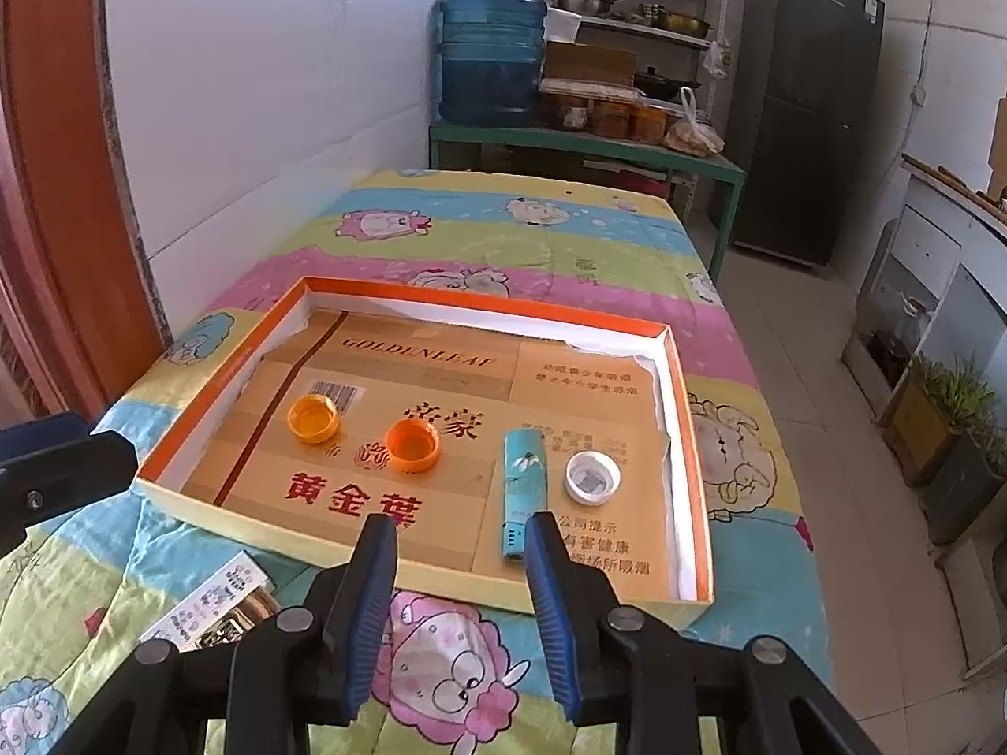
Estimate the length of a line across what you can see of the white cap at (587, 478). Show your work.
True span ≈ 3.2 cm
Opposite edges: (565, 478), (620, 478)
Span in the image = 620 - 565 = 55 px
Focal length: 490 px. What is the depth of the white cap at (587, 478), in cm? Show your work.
Distance = focal length * true span / span in the image = 490 * 3.2 / 55 = 28.5 cm
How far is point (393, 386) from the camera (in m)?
0.319
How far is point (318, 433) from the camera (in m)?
0.276
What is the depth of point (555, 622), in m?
0.084
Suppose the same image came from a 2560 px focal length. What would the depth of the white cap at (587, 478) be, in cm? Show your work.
Distance = focal length * true span / span in the image = 2560 * 3.2 / 55 = 148.9 cm
